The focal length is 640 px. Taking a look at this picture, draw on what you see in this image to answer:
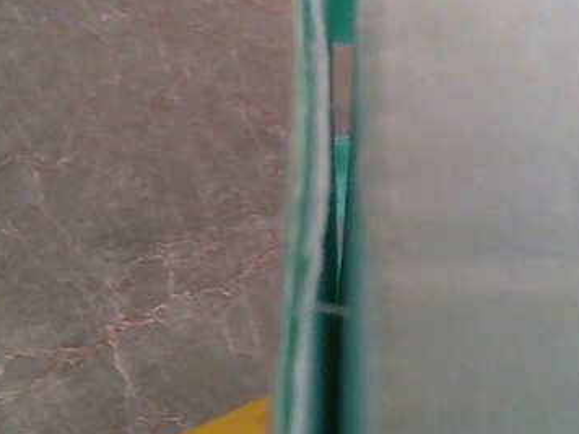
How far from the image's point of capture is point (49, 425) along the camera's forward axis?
19.5 centimetres

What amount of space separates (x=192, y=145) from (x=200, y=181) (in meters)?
0.017

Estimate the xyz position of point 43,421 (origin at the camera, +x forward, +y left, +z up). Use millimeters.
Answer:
(194, 70, -58)

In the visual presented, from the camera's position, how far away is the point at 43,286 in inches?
8.10

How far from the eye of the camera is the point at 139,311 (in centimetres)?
23.2

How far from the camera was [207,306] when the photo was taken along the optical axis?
0.259 meters

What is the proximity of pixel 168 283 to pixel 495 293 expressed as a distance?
202 mm

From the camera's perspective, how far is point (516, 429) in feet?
0.172

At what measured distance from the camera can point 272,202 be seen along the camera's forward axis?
1.035 feet

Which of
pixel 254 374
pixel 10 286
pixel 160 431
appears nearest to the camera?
pixel 10 286

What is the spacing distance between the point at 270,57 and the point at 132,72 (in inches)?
4.35

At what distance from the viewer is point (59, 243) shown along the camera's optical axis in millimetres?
215

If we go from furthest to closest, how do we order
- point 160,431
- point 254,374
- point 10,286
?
1. point 254,374
2. point 160,431
3. point 10,286

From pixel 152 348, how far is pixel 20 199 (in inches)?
2.67

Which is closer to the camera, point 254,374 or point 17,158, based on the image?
point 17,158

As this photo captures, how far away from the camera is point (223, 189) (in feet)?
0.948

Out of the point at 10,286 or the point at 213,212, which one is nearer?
the point at 10,286

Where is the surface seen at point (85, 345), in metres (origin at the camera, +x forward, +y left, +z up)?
(0.212, 0.064, -0.040)

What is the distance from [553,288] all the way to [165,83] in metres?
0.246

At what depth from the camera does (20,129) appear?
21.6 centimetres

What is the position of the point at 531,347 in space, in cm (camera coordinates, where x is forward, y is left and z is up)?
(5.4, -2.1, -1.1)

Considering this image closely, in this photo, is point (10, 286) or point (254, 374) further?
point (254, 374)

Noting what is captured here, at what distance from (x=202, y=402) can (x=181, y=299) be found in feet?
0.125
